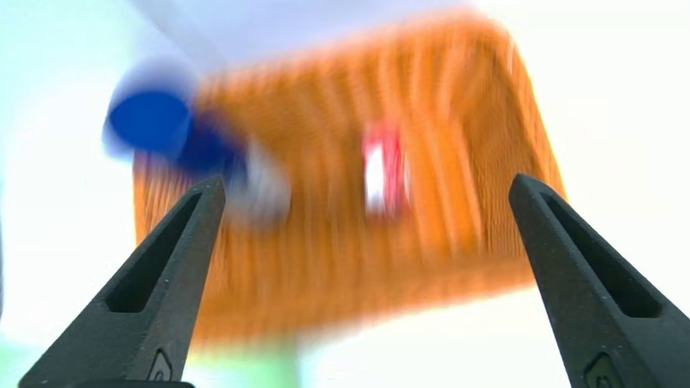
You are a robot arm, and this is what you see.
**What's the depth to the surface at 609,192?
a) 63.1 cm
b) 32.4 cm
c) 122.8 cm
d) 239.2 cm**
b) 32.4 cm

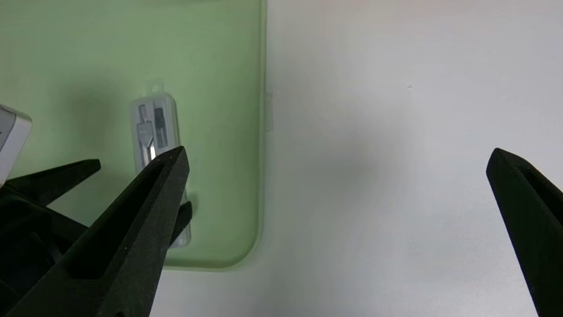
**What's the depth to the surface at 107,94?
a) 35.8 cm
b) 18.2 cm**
a) 35.8 cm

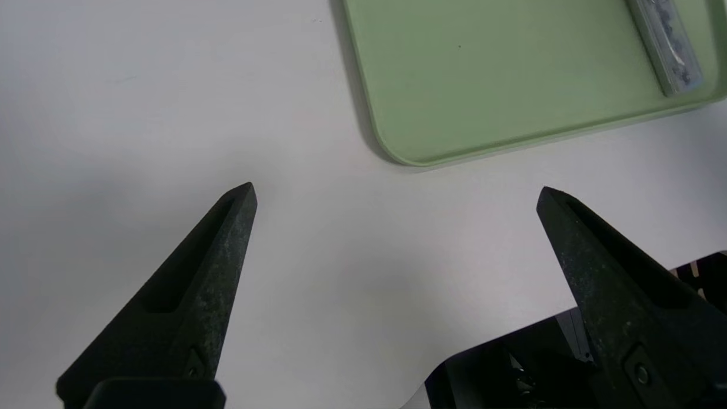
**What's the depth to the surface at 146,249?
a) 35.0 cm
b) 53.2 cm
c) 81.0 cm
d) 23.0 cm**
d) 23.0 cm

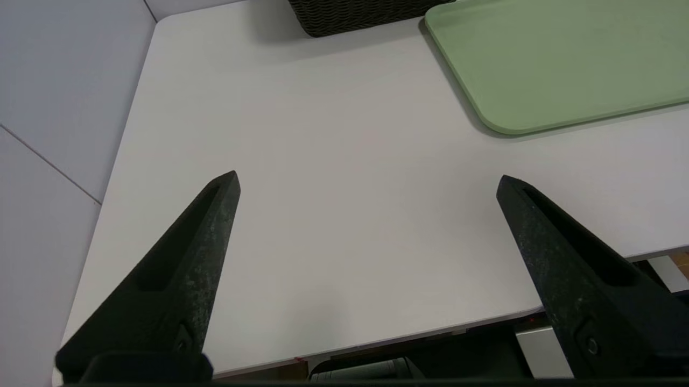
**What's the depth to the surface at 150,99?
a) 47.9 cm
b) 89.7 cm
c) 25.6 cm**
a) 47.9 cm

